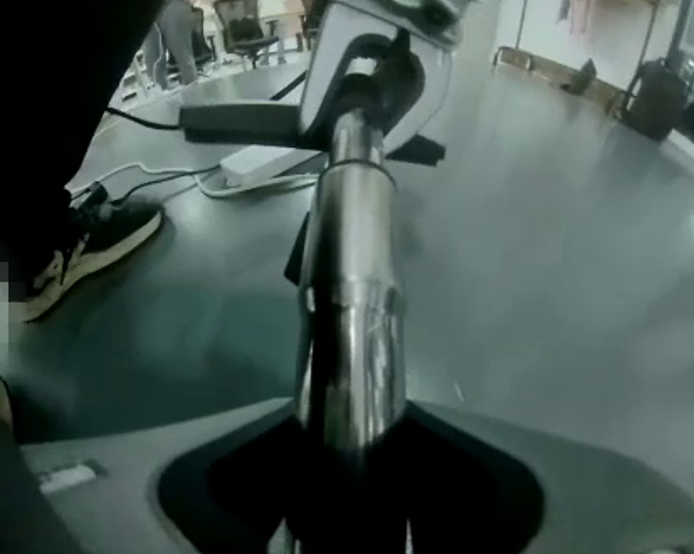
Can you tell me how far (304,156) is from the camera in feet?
1.416

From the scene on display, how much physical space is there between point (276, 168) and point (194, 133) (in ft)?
0.773

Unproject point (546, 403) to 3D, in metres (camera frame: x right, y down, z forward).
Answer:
(0.174, 0.112, 0.175)

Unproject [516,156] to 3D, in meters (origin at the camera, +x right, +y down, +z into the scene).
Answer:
(0.347, -0.245, 0.431)

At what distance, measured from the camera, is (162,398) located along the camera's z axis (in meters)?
0.201

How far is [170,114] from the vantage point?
2.880 feet

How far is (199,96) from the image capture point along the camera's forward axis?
3.451ft

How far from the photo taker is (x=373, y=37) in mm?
138

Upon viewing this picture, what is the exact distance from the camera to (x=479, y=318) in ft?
0.761

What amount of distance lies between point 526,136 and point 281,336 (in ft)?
2.311

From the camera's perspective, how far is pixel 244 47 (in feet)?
7.479

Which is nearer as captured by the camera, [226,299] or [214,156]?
[226,299]

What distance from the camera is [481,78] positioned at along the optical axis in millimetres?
998

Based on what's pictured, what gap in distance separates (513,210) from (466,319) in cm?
21.2

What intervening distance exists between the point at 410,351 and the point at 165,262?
1.099 ft

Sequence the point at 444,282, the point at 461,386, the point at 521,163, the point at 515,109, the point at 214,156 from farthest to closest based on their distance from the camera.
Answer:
the point at 515,109, the point at 214,156, the point at 521,163, the point at 444,282, the point at 461,386

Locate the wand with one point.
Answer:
[355,292]

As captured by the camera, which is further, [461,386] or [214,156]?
[214,156]
